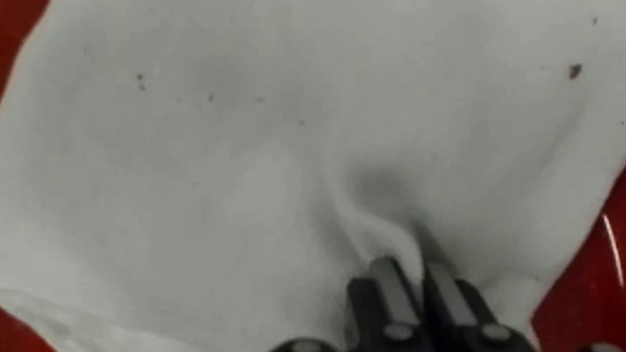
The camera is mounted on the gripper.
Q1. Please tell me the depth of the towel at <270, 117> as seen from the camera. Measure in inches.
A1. 7.0 inches

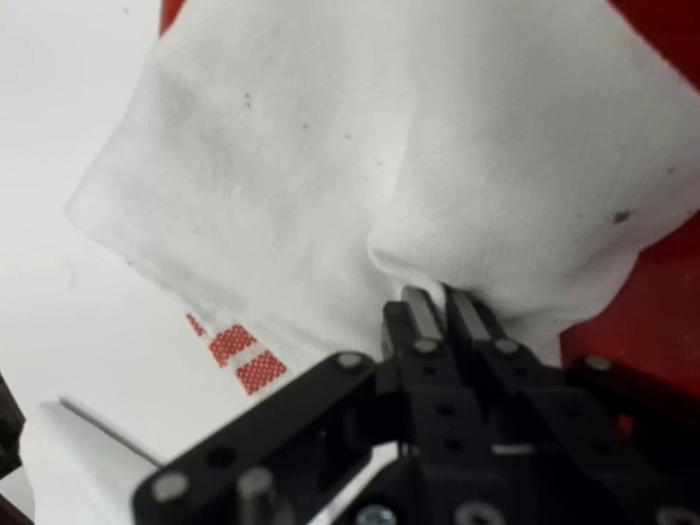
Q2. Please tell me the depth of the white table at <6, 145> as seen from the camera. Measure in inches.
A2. 10.6 inches

